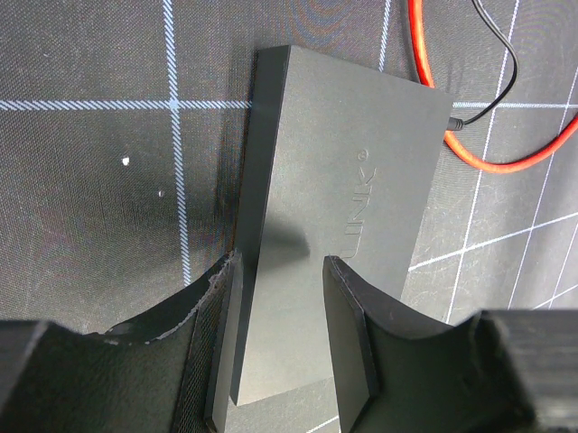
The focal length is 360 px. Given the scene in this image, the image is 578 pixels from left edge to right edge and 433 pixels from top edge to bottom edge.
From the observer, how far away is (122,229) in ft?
0.452

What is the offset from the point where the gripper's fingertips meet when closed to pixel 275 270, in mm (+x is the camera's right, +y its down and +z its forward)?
(-3, 4, 2)

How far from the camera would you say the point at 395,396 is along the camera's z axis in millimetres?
61

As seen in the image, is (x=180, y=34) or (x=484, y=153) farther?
(x=484, y=153)

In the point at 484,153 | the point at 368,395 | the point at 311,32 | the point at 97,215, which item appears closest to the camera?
the point at 368,395

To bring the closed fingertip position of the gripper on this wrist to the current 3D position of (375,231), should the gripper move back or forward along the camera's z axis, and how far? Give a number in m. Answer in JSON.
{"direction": "forward", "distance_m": 0.027}

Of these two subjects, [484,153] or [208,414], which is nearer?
[208,414]

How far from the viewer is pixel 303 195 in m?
0.146

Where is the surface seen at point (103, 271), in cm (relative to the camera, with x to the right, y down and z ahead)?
(-7.4, 2.1, 13.9)

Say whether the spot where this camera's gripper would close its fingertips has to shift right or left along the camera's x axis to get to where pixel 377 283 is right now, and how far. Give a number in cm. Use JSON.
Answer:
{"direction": "right", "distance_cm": 5.1}

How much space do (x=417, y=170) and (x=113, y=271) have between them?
0.484 feet

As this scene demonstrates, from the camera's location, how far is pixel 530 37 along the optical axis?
0.234m

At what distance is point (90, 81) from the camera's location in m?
0.118

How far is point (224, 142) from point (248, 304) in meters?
0.069

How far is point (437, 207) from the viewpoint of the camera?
23.9cm

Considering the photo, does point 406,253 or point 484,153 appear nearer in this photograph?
point 406,253

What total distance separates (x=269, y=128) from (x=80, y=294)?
98 millimetres

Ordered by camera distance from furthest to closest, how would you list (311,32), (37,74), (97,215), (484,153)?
(484,153) → (311,32) → (97,215) → (37,74)

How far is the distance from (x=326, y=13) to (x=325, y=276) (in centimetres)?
11.4

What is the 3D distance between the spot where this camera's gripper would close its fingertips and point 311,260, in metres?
0.017

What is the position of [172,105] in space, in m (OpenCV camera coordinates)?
(-0.044, -0.043, 0.133)

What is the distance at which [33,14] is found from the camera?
0.345ft

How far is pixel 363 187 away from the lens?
0.533 ft

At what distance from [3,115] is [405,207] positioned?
167 mm

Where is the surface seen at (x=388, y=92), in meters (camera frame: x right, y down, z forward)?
(0.043, -0.055, 0.153)

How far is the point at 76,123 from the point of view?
0.119 metres

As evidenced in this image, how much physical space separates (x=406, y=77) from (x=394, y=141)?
0.050m
